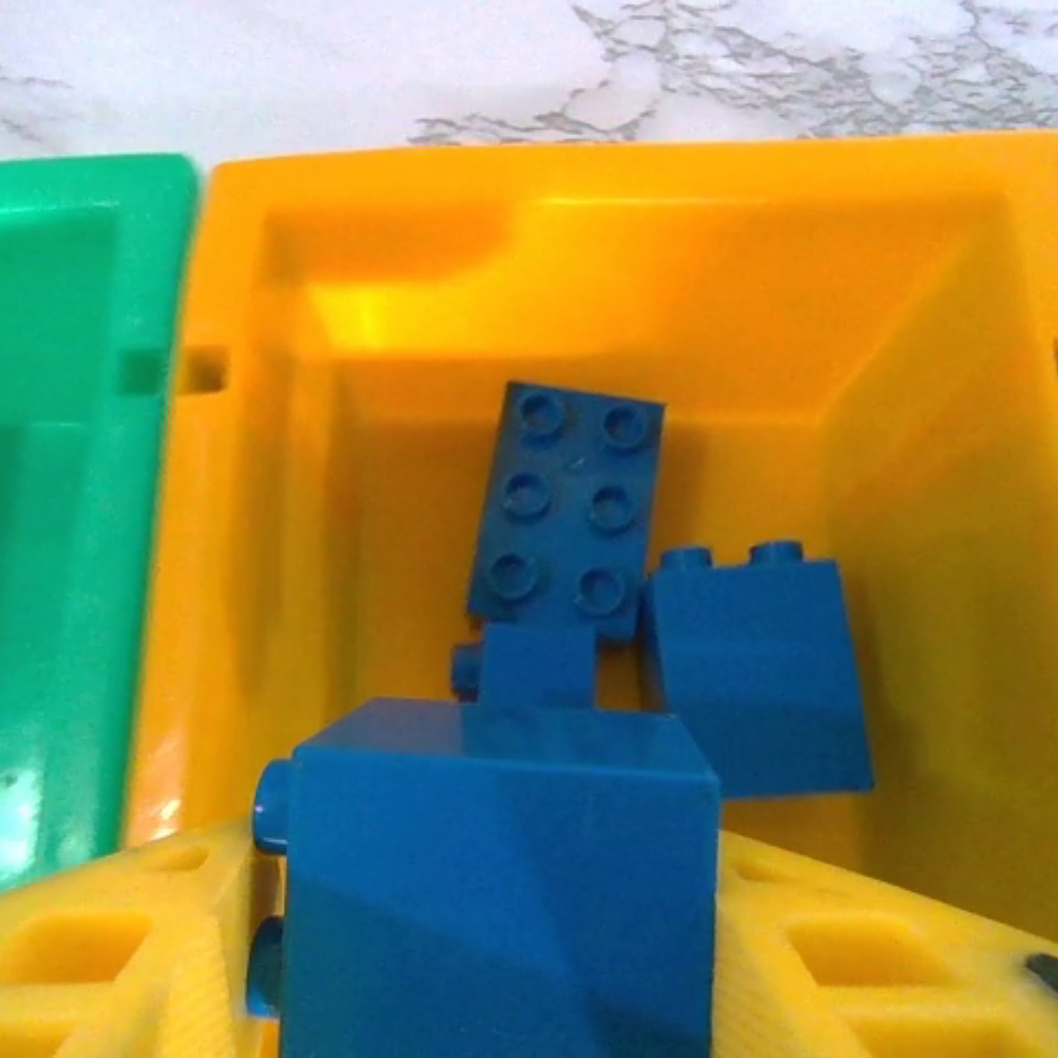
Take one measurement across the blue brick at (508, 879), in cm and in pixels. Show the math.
Physical span ~ 3.7 cm
Edge pixels: (286, 877), (714, 882)
Apparent span = sqrt((714 - 286)**2 + (882 - 877)**2) = 428 px
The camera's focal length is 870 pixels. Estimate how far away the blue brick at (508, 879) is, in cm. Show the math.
Distance = focal length * physical span / apparent span = 870 * 3.7 / 428 = 7.5 cm
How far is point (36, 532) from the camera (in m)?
0.19
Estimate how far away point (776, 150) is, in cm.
11.8
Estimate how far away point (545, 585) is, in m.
0.16
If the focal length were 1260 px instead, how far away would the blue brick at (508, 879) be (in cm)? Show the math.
Distance = focal length * physical span / apparent span = 1260 * 3.7 / 428 = 10.9 cm
